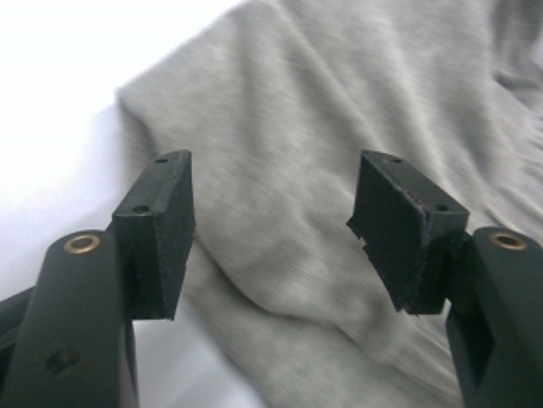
| range pixel (12, 26) to the fabric @ (338, 111) | 14.2 cm. |
| the fabric @ (338, 111) depth | 16.9 cm. |
| pixel (418, 85) range from camera | 20.0 cm. |
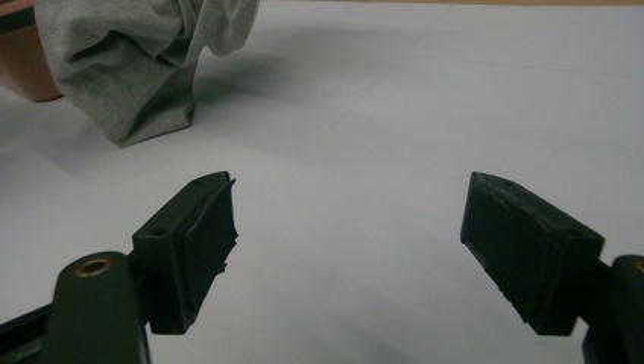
| range pixel (435, 287) to the white tabletop @ (380, 114) | 14.3 cm. |
| the white tabletop @ (380, 114) depth | 24.9 cm. |
| pixel (489, 237) range from camera | 8.6 cm. |
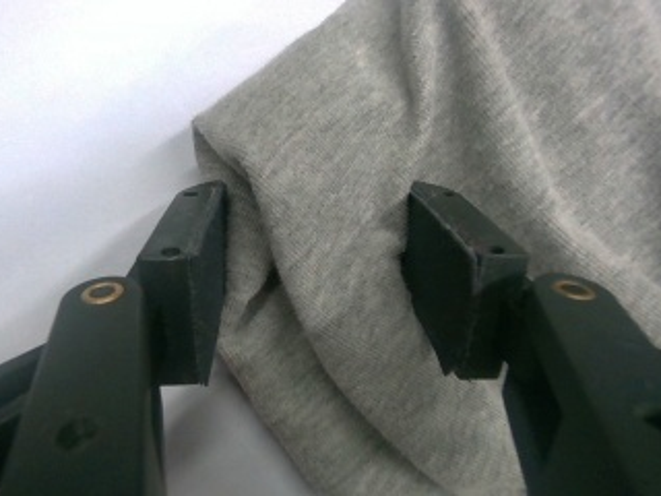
| range pixel (548, 240) to the garment @ (474, 125) | 3.5 cm. |
| the garment @ (474, 125) depth | 12.1 cm. |
| pixel (469, 275) range from camera | 8.1 cm. |
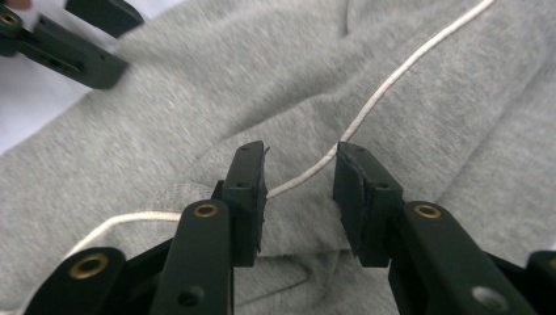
| range the drawstring @ (394, 79) to pixel (434, 294) | 10.9 cm. |
| the drawstring @ (394, 79) depth | 13.8 cm. |
| pixel (472, 96) range from camera | 14.0 cm. |
